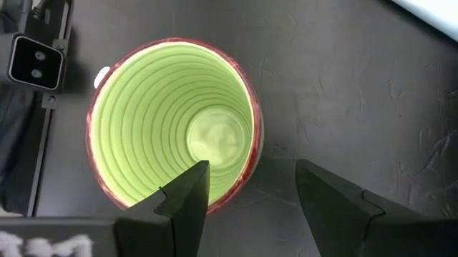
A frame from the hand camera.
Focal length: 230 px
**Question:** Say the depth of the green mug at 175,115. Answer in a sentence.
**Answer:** Along the camera's viewing axis, the green mug at 175,115 is 168 mm out.

